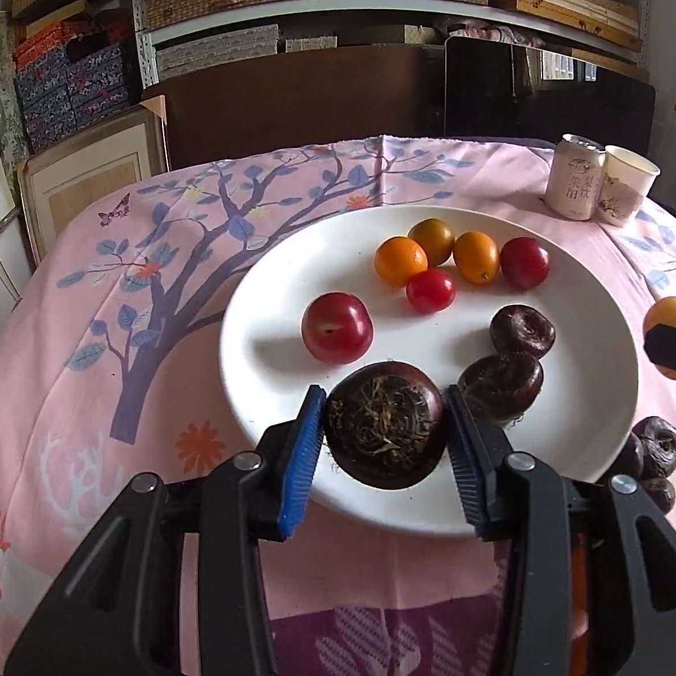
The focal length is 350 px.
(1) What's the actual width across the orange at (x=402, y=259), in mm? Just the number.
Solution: 35
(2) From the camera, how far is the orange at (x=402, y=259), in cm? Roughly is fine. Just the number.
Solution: 24
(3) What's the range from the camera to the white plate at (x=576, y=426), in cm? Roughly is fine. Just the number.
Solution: 17
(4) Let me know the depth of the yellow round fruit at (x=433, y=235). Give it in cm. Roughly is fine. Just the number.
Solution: 26
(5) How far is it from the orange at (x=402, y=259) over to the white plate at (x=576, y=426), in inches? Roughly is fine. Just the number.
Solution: 6
